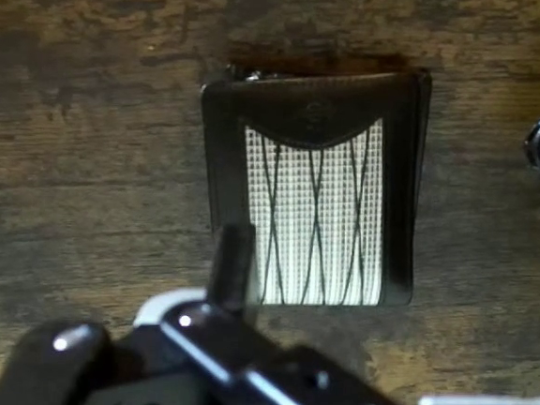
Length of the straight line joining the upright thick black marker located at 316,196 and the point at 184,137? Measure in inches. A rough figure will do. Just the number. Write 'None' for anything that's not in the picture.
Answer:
None
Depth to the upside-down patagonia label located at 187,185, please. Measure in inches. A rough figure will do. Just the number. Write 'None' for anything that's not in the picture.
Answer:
None
Could you estimate how far the wallet located at 317,200 is from the camera? Measure in inches. A rough figure will do. Just the number. Write 'None' for anything that's not in the picture.
Answer:
12
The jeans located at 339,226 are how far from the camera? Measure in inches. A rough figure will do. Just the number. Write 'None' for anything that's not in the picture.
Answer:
None
